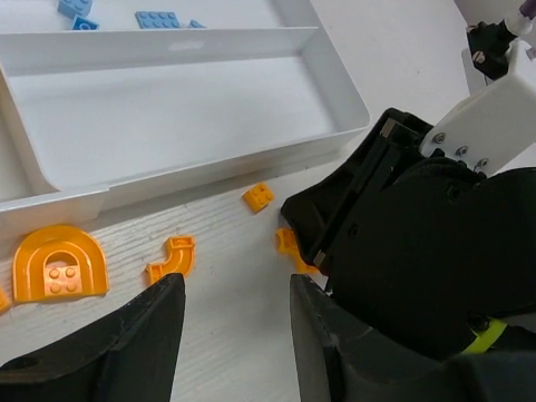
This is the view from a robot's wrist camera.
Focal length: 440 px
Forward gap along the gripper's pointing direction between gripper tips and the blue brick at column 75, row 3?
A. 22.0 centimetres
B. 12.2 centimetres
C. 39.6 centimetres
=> A
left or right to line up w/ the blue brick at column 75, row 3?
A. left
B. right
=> A
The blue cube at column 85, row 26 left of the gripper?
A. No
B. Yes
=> B
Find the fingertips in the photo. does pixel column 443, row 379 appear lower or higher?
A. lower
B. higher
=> A
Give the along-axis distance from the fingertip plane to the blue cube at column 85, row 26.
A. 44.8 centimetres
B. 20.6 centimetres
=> B
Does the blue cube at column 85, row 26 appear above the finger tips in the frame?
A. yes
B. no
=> A
